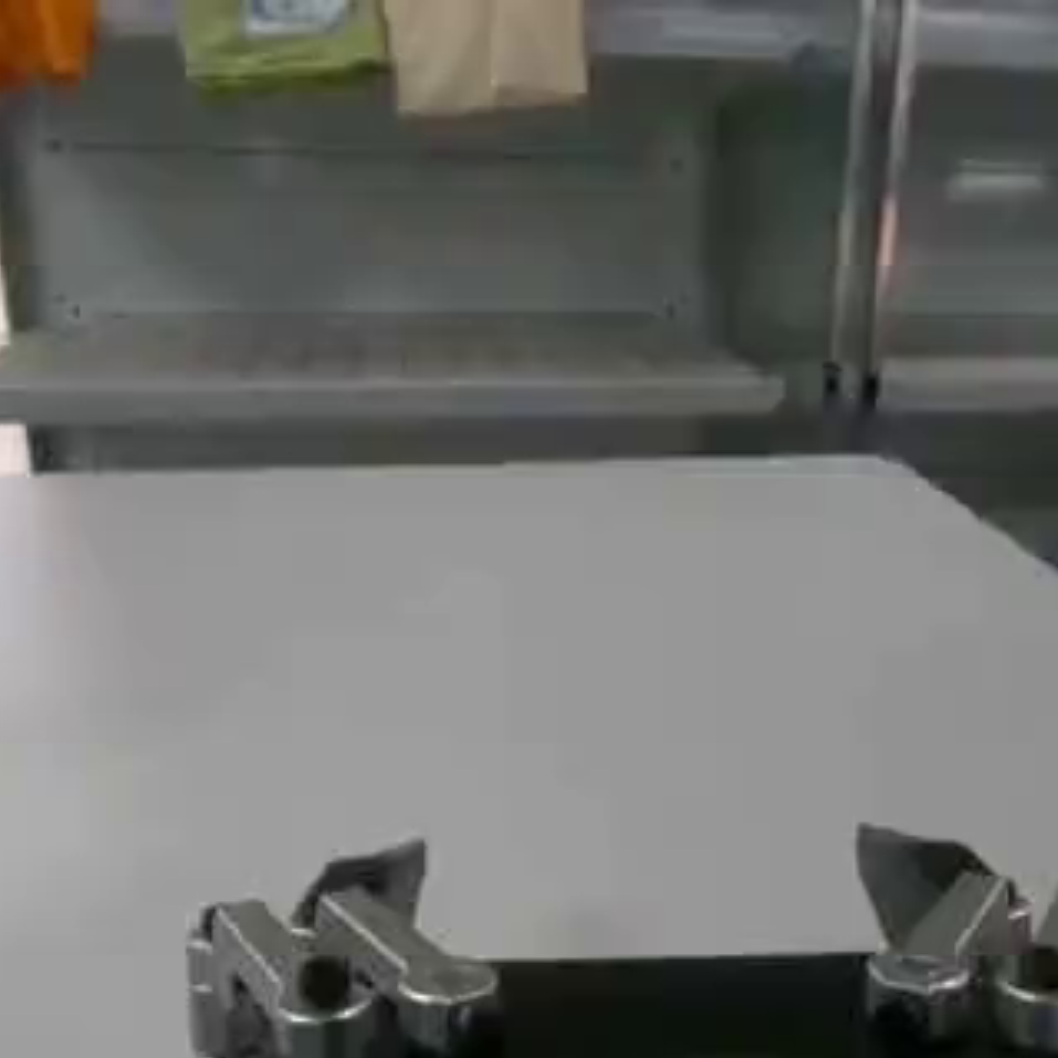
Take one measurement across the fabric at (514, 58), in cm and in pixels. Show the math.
Real span ≈ 18.6 cm
Edge pixels: (393, 58), (585, 58)
Apparent span = 585 - 393 = 192 px
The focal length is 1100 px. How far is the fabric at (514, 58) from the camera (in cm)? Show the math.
Depth = focal length * real span / apparent span = 1100 * 18.6 / 192 = 106.6 cm
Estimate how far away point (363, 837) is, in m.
0.320
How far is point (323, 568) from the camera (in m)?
0.520
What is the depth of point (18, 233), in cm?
139.8
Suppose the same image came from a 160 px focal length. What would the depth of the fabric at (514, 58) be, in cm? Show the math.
Depth = focal length * real span / apparent span = 160 * 18.6 / 192 = 15.5 cm
